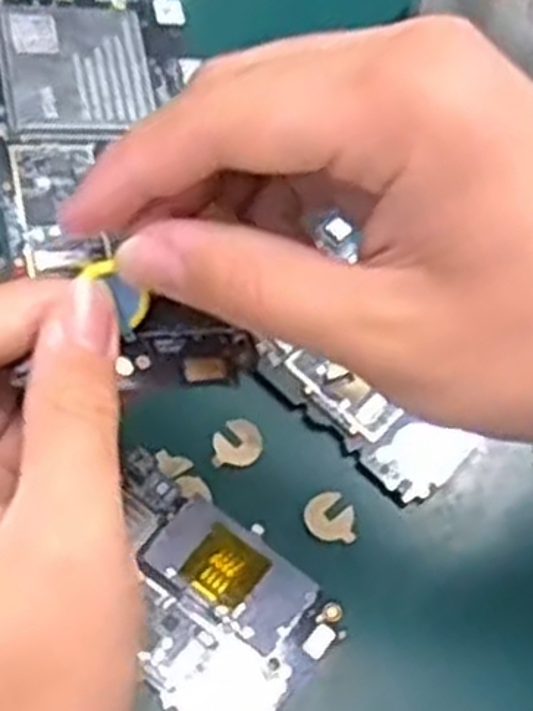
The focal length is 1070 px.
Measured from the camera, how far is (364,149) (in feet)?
0.749

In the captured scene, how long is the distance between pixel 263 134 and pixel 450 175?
0.040 metres

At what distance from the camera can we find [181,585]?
36.9 cm

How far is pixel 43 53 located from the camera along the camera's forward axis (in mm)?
311

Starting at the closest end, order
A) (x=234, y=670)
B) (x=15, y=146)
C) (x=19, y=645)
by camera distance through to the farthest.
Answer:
(x=19, y=645) < (x=15, y=146) < (x=234, y=670)

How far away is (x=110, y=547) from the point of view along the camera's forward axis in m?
0.241

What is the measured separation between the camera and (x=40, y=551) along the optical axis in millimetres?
233

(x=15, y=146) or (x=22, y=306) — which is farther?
(x=15, y=146)

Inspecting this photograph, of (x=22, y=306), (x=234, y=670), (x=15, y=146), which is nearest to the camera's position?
(x=22, y=306)

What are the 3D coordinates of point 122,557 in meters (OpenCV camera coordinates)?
(-0.033, 0.046, 0.242)

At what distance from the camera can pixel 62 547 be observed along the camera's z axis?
23.5 centimetres

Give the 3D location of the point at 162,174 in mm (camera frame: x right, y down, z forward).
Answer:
(-24, -40, 249)

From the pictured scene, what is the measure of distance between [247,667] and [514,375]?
170mm

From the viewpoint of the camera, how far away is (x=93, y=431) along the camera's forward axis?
0.248 meters

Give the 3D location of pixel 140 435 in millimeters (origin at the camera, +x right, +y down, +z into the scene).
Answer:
(-46, 29, 389)

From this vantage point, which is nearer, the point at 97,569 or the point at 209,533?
the point at 97,569

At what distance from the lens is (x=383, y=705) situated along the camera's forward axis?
397 millimetres

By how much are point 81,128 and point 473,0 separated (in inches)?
7.84

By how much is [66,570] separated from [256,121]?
0.104 metres

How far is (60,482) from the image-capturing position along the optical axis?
241 mm

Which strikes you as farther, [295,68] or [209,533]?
[209,533]

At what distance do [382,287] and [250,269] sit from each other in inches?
1.21
